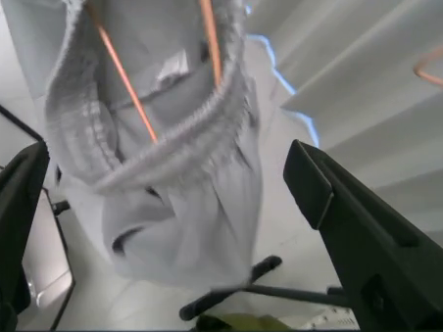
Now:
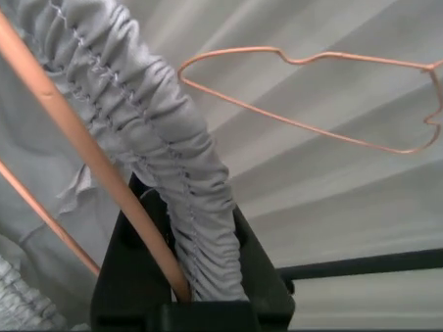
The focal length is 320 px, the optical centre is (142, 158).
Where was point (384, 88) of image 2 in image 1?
out of view
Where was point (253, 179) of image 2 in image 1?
[429, 188]
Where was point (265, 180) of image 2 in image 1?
out of view
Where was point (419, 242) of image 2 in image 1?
out of view
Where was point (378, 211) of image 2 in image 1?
out of view
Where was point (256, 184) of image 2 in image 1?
[433, 194]
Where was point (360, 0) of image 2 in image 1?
out of view
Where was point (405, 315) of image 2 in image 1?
out of view
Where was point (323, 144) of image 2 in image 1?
out of view
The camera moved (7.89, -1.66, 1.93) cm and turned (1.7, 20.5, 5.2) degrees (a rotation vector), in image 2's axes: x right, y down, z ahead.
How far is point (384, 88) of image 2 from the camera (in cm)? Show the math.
Same point in image 1: out of view, so can't triangulate
Estimated depth ≈ 81.5 cm
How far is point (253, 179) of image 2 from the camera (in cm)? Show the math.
Same point in image 1: (429, 188)
Lens distortion: too large to triangulate
Estimated depth ≈ 115.0 cm
